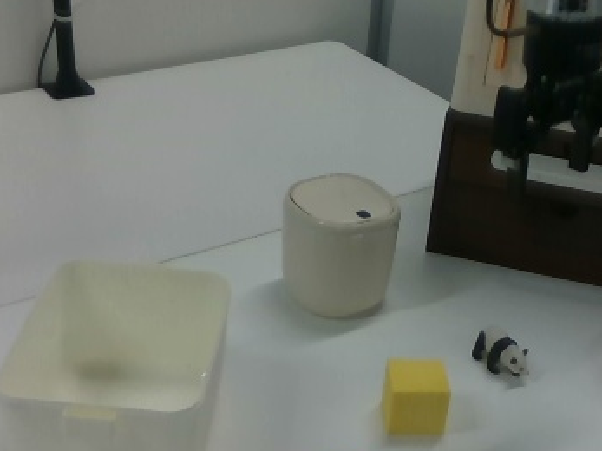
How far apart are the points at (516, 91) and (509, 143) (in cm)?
4.8
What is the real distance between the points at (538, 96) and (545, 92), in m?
0.009
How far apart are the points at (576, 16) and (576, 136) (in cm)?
15.1
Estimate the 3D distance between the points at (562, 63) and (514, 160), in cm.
10.2
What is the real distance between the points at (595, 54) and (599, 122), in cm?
10.6
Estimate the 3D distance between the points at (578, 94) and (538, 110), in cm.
4.5
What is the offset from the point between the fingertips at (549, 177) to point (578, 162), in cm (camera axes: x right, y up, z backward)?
3.4, 1.8, -2.0
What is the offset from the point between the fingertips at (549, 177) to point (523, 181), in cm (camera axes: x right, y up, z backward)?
-3.2, -0.8, 4.0
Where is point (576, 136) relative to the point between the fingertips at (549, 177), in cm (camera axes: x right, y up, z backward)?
3.0, 4.4, -1.2
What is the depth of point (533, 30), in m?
0.971
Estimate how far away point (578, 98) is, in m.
1.009
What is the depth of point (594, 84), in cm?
103.9
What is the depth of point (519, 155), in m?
1.007
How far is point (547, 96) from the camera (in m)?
0.992
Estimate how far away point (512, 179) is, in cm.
102.1
